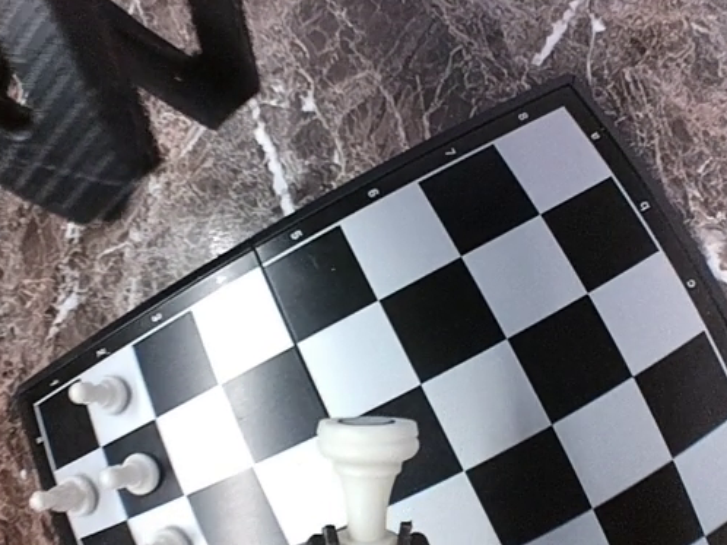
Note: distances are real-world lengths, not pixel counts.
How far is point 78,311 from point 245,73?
0.175m

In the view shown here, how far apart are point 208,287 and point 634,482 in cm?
16.6

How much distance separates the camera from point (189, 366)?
0.581ft

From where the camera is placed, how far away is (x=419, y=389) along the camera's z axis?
15.8 centimetres

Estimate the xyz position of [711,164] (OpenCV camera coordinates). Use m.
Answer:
(0.144, -0.047, 0.171)

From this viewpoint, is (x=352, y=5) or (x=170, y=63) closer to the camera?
(x=170, y=63)

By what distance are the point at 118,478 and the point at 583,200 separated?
0.191 meters

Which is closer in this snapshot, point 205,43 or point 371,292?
point 205,43

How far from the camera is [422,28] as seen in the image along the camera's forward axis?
214 mm

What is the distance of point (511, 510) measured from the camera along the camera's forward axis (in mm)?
142

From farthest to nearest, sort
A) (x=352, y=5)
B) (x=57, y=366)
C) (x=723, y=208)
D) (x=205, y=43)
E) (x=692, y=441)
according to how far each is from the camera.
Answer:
(x=352, y=5), (x=57, y=366), (x=723, y=208), (x=692, y=441), (x=205, y=43)

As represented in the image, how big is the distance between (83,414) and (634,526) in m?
0.213

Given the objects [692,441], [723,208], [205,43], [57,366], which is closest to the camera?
[205,43]

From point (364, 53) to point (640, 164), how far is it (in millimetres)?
130

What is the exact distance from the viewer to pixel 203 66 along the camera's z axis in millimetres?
95

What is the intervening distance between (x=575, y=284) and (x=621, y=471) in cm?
6.4

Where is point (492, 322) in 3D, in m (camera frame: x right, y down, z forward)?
(0.042, 0.016, 0.159)

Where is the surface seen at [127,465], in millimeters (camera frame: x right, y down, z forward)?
(-89, 71, 164)

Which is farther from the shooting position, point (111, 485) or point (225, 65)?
point (111, 485)

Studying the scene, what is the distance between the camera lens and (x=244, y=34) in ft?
0.303

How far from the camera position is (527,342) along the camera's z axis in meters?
0.155

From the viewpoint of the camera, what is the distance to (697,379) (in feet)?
0.456

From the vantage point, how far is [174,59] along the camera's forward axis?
0.095m
